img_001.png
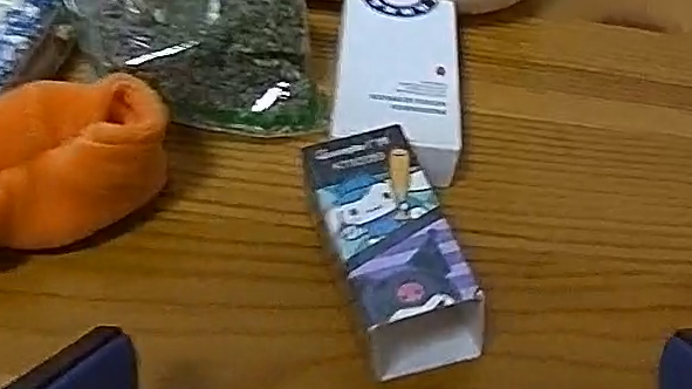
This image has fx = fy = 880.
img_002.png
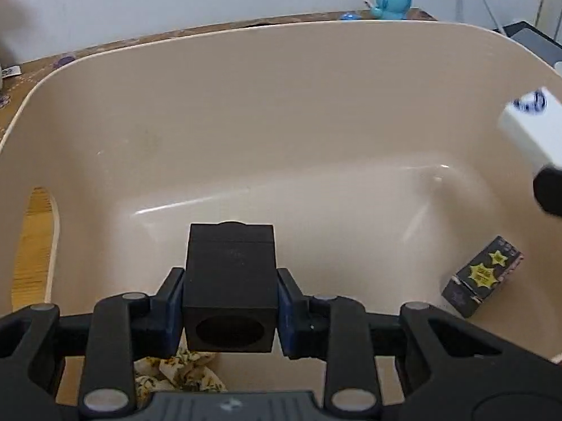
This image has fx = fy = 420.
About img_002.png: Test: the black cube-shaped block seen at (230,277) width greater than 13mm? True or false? true
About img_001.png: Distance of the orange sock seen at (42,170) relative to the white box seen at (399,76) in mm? 93mm
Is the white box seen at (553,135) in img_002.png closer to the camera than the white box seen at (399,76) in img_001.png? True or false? true
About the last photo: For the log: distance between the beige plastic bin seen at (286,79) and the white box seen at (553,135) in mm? 159mm
